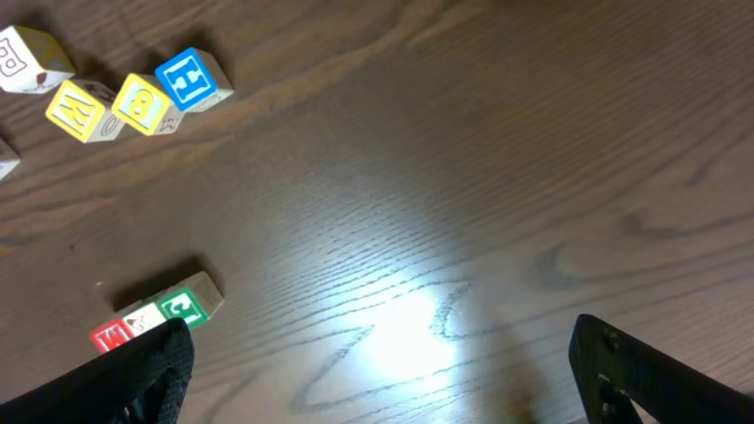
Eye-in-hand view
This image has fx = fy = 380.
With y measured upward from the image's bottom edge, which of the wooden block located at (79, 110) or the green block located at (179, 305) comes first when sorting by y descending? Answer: the wooden block
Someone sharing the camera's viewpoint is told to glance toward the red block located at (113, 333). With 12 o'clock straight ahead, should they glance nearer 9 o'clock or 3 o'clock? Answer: 9 o'clock
